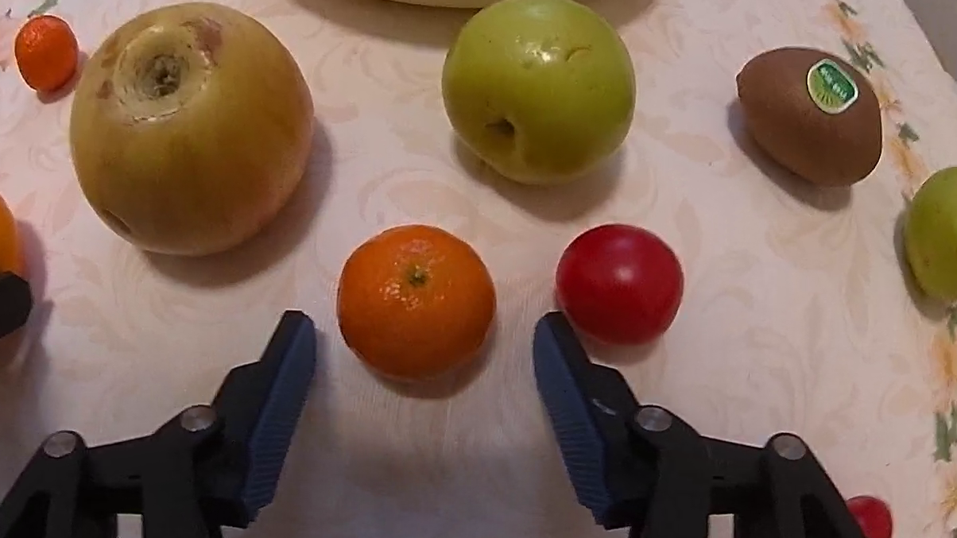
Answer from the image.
1. Sliding the kiwi straight sideways out of the frame, which way is the longer trip, right or left?
left
2. Viewing this photo the right way up, on which side of the green apple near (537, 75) does the kiwi appear: right or left?
right
